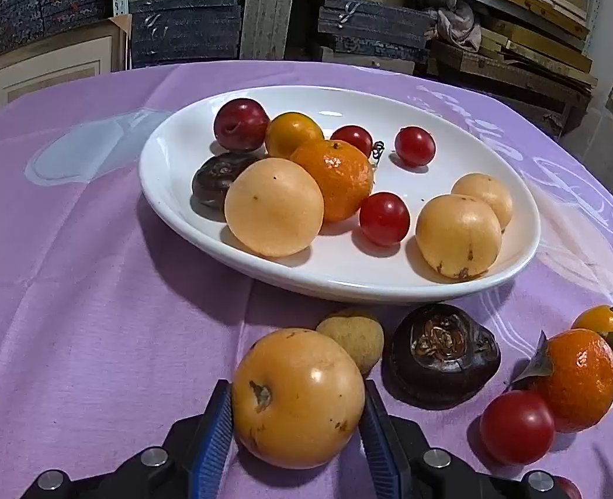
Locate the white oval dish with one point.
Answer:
[518,262]

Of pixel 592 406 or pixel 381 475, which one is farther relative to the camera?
pixel 592 406

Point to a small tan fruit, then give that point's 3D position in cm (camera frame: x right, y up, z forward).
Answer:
(354,336), at (1.8, -3.1, 12.7)

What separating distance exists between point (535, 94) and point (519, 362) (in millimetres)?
1531

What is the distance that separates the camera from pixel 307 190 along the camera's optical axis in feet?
0.528

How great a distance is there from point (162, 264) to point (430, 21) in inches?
58.32

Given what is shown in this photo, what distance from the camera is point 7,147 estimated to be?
29.6cm

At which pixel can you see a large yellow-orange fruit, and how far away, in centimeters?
(298, 397), 9.3 centimeters

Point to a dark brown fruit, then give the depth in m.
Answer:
(444, 356), 0.127 m

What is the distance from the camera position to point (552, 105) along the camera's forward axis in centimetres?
123.1

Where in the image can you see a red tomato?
(518,426)

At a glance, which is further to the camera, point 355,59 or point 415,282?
point 355,59

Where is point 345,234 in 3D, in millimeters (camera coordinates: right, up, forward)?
(21, 8, 194)

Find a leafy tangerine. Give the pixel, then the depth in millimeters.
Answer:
[579,379], 105 millimeters

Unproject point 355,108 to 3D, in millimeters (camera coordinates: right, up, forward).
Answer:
(45, 131, 313)

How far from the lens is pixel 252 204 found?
15.9 cm

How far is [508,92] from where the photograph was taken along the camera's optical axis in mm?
1184

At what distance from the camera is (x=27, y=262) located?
0.167 m

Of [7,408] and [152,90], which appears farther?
[152,90]

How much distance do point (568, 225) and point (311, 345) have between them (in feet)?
0.964

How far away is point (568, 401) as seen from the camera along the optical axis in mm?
105

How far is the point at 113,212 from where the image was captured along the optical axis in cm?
20.6

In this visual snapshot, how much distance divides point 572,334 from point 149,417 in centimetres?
17.8
